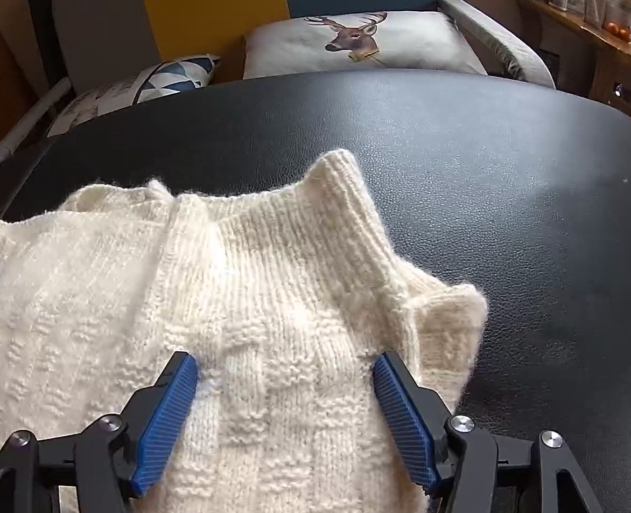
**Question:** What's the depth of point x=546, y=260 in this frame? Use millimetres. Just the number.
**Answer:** 181

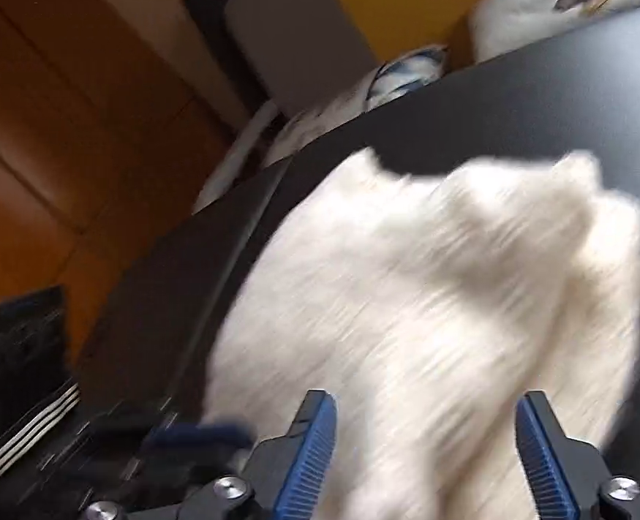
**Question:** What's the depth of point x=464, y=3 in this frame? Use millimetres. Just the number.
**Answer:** 850

